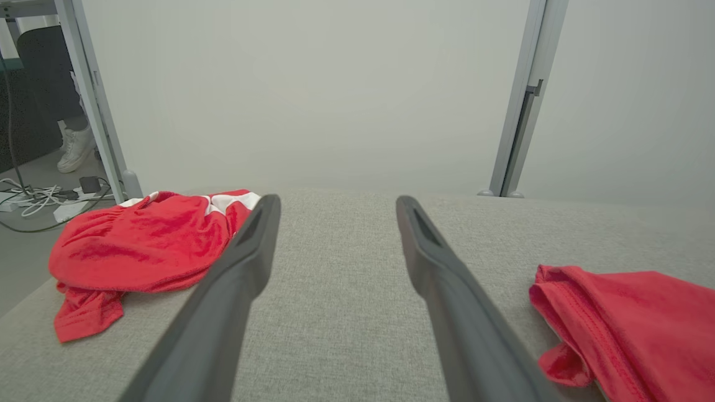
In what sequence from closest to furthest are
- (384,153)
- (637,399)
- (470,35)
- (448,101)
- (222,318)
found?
(222,318), (637,399), (470,35), (448,101), (384,153)

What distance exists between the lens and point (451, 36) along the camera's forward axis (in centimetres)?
60.6

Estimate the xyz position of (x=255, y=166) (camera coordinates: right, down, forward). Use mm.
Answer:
(-267, -89, 787)

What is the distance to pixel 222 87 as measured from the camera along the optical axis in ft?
2.284

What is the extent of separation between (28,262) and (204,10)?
1015mm

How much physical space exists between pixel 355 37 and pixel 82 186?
1.322 m

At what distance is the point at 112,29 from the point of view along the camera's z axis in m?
0.648

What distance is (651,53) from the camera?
0.581 m

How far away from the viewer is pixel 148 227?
12.12 inches

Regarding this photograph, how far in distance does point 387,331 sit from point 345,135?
55.1 centimetres

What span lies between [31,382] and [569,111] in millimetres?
891

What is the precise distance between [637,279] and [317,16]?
654mm

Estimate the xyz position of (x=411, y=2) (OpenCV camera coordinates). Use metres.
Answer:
(0.108, -0.395, 0.583)

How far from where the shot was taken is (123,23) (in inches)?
25.23

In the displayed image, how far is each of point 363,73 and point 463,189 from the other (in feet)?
1.222

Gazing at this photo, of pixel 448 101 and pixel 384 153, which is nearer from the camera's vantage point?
pixel 448 101

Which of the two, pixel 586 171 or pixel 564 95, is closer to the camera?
pixel 564 95

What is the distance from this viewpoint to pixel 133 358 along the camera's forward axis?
0.717 feet

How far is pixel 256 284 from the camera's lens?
0.080 metres

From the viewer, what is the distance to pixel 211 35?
0.641 meters

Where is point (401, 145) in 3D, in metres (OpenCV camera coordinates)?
(0.105, -0.133, 0.723)

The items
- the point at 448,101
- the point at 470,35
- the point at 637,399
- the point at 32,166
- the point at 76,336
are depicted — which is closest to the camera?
the point at 637,399

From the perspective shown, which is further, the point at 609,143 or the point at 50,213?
the point at 50,213
